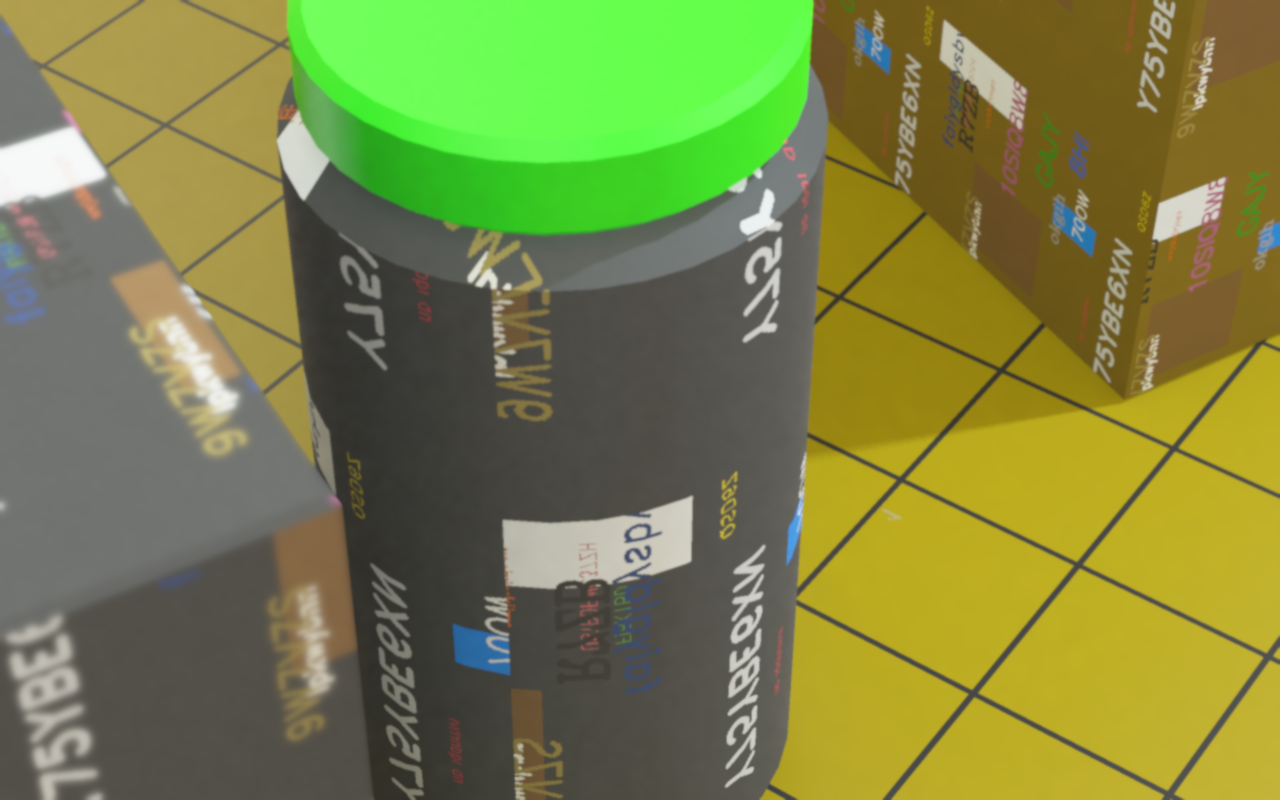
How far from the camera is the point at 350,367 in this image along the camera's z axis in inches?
13.68

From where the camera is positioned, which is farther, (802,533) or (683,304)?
(802,533)

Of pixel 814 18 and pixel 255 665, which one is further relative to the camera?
pixel 814 18

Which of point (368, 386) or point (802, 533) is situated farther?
point (802, 533)

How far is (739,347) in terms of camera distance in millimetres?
342

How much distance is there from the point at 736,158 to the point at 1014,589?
0.16 m

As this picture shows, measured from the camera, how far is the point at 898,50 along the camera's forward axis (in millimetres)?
526

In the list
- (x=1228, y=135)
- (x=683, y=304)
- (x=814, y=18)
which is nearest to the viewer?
(x=683, y=304)

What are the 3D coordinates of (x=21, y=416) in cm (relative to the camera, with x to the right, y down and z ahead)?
(-4.5, 0.1, 18.8)

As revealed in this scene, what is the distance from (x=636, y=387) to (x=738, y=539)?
41 millimetres

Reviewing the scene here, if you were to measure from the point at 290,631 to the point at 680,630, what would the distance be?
188 millimetres

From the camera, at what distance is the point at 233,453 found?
18.6cm

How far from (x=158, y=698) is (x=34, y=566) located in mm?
15

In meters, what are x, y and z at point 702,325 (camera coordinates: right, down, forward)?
(0.008, -0.010, 0.334)

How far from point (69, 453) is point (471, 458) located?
0.16 meters

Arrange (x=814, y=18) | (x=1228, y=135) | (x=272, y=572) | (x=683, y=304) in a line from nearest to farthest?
(x=272, y=572) < (x=683, y=304) < (x=1228, y=135) < (x=814, y=18)

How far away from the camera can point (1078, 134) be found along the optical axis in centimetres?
48.0

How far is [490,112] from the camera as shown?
31.7 cm

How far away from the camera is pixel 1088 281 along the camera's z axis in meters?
0.49

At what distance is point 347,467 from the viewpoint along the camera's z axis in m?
0.36

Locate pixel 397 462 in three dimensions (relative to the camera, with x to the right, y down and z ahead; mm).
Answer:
(-33, 9, 352)

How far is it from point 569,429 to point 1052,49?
0.18 metres

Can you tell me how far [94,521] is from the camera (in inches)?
7.11
